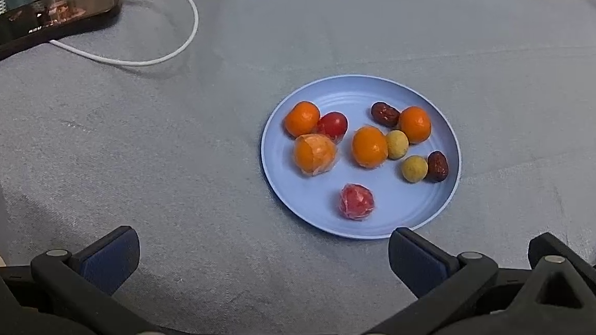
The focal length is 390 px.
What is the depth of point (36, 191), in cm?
22.0
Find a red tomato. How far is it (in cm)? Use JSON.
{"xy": [332, 124], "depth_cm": 37.7}
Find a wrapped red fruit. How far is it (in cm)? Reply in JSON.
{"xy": [357, 201], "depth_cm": 32.0}
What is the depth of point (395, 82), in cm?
44.6
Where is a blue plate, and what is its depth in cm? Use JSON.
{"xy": [440, 203], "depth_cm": 32.3}
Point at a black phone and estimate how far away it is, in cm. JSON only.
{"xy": [46, 20], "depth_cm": 29.6}
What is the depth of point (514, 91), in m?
0.417
